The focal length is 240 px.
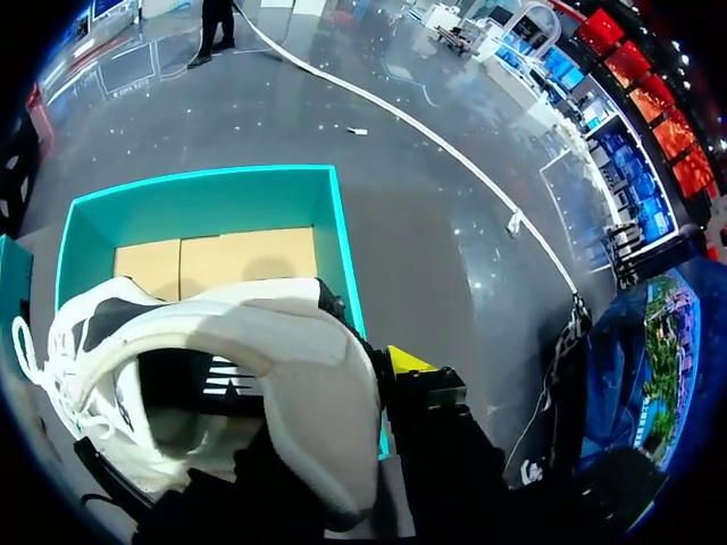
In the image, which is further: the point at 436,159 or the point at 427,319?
the point at 436,159

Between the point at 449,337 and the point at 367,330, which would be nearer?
the point at 367,330

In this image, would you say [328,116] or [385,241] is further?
[328,116]

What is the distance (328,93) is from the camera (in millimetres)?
485

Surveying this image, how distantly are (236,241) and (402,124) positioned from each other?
473 mm

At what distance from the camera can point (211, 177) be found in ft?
0.660

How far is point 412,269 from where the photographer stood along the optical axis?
405 millimetres

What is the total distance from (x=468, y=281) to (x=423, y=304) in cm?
13.0

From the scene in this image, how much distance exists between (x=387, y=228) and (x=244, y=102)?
0.429m

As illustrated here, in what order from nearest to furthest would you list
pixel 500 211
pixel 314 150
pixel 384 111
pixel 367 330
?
pixel 367 330
pixel 314 150
pixel 384 111
pixel 500 211

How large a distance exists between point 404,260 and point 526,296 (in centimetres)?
38.8

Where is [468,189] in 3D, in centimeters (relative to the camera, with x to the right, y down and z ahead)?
(24.5, -17.9, 54.0)

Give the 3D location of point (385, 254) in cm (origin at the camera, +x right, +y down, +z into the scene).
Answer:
(2.8, -1.1, 39.5)

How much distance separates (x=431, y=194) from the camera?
1.565 ft

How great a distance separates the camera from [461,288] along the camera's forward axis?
0.429 meters

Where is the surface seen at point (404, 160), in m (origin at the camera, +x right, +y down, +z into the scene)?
(0.078, -0.218, 0.486)

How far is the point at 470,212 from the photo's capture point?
51.5 cm

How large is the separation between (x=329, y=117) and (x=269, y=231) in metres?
0.304

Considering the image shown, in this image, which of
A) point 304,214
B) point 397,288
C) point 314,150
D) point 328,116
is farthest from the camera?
point 328,116

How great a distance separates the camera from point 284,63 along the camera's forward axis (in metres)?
0.482

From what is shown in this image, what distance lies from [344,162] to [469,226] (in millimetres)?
299

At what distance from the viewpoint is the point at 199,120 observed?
34.9 cm

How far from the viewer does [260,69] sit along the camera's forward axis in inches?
17.58
